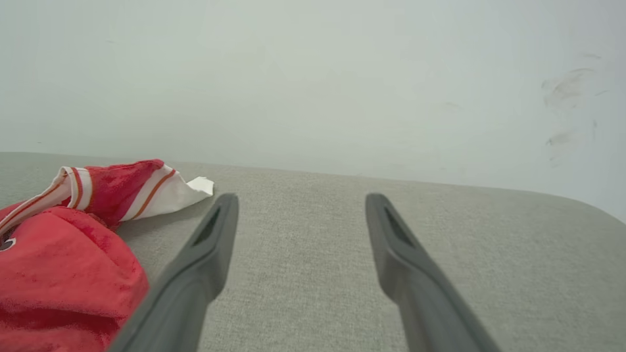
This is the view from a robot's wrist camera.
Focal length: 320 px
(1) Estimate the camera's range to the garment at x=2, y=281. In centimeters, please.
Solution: about 16.8 cm
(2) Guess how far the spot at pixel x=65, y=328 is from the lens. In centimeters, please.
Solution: about 17.9 cm
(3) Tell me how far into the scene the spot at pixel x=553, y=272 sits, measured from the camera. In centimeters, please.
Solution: about 29.7 cm
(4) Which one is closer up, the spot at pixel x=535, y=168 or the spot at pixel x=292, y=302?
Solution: the spot at pixel x=292, y=302
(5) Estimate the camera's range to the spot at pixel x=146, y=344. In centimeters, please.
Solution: about 5.9 cm
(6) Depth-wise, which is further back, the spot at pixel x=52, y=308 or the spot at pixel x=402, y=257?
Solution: the spot at pixel x=52, y=308
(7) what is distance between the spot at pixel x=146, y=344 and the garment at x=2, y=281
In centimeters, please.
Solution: about 18.5 cm
